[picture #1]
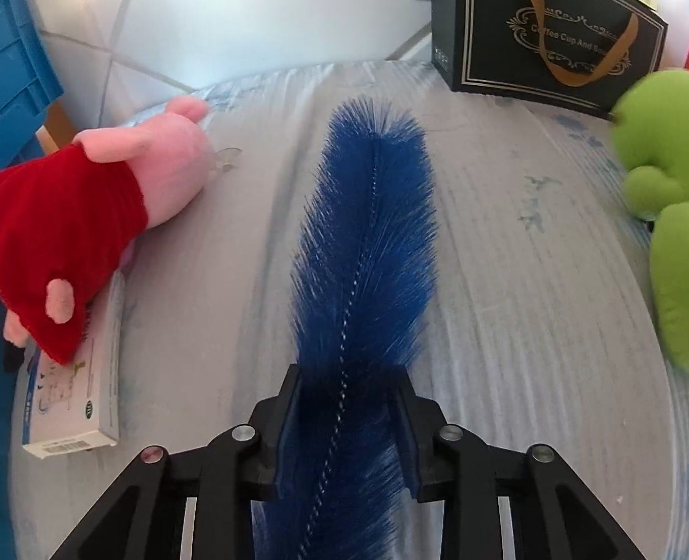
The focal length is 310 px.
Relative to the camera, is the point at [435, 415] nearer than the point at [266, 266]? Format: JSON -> {"answer": true}
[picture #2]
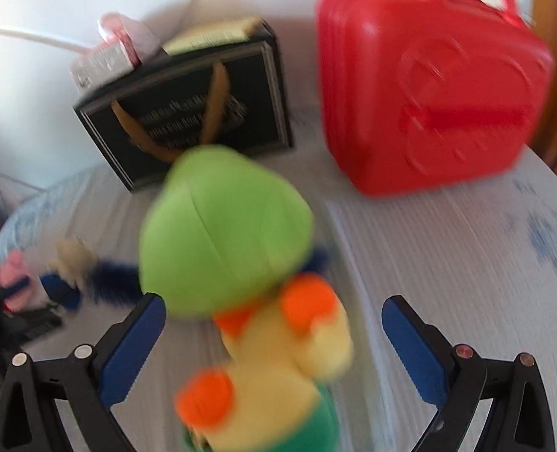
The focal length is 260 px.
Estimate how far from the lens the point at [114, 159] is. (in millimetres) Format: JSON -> {"answer_mm": 321}
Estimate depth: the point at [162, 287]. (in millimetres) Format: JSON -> {"answer_mm": 184}
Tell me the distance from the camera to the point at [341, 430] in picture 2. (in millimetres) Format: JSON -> {"answer_mm": 177}
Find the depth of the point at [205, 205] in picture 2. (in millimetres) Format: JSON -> {"answer_mm": 173}
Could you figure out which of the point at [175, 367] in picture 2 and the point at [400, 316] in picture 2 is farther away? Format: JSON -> {"answer": "point at [175, 367] in picture 2"}
